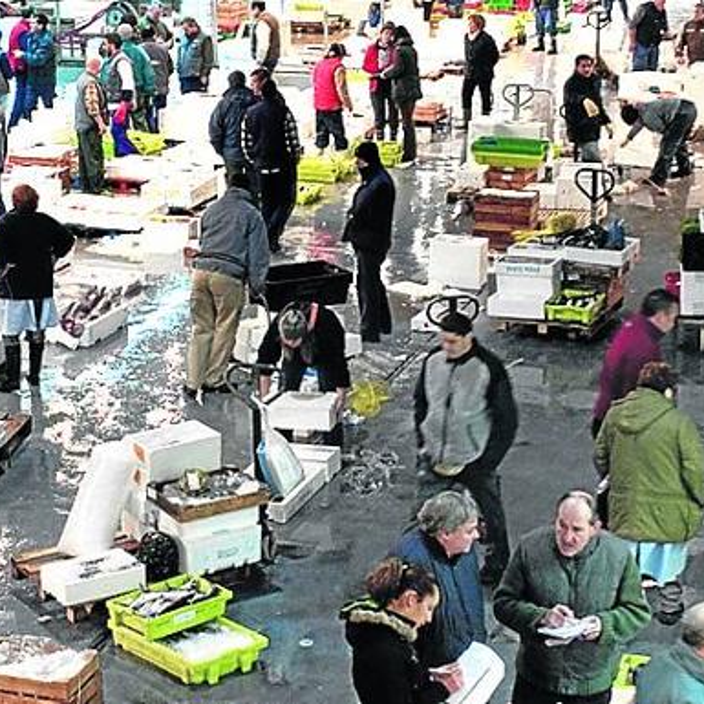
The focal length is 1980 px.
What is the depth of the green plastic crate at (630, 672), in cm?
832.8
